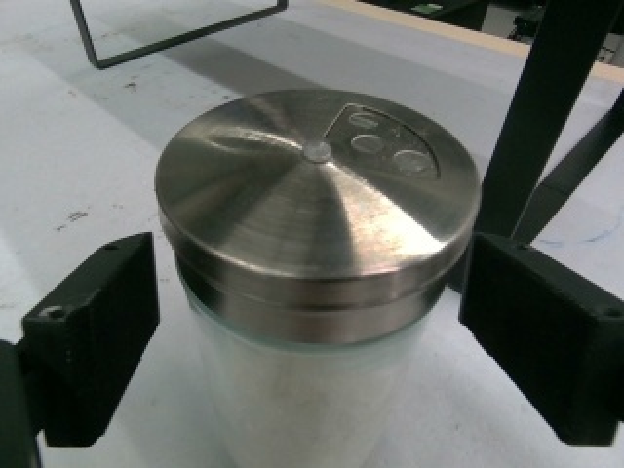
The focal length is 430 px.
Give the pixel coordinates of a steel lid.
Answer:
[318, 195]

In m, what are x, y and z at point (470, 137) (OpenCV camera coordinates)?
(0.094, -0.058, 0.262)

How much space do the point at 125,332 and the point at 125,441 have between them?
7.5 centimetres

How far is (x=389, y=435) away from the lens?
0.444 feet

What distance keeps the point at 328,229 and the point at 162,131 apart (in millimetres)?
238

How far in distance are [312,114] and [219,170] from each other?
20mm

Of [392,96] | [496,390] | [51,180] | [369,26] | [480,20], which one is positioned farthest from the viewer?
[480,20]

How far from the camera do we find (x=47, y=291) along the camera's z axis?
0.166 m

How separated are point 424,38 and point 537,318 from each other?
36.0 centimetres

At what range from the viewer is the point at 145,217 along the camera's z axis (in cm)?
20.0

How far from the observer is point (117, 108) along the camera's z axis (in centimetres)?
27.6

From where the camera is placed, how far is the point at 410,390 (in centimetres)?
14.7

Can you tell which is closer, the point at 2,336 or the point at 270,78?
the point at 2,336

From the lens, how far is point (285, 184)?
0.061 m

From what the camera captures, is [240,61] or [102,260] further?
[240,61]

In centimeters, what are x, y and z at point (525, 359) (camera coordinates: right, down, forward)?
(3.8, 2.2, 7.9)

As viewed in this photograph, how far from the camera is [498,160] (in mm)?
135

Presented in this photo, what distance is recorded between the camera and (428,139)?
0.069 metres
